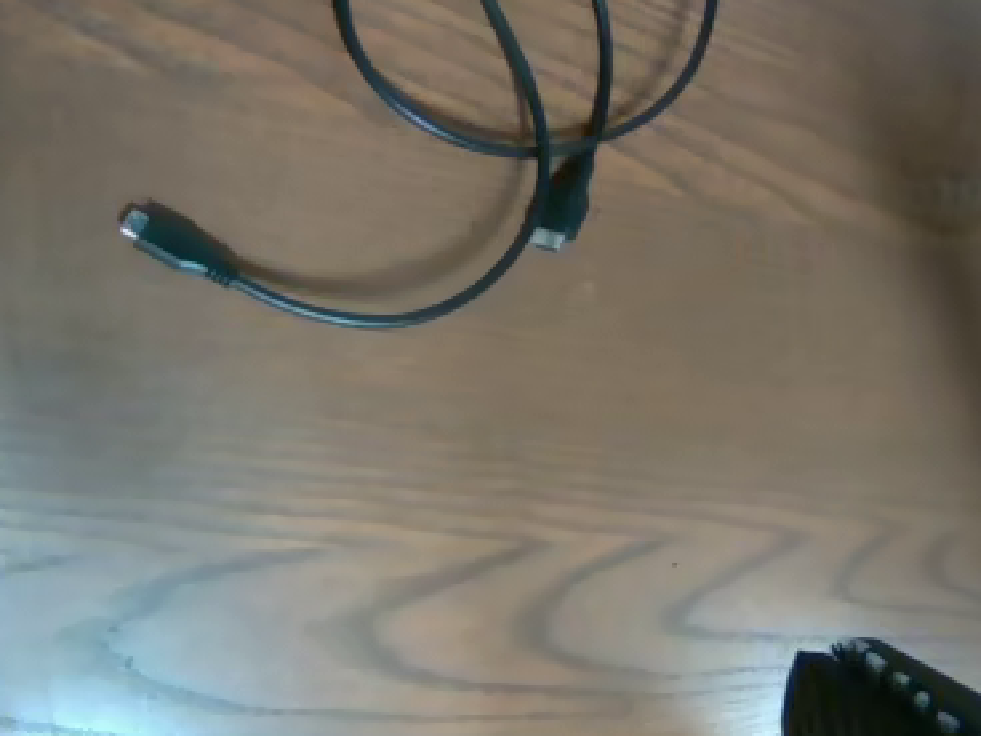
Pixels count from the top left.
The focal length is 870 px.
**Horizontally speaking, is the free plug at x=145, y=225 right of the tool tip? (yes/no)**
No.

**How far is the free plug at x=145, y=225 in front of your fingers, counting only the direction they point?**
9.6 in.

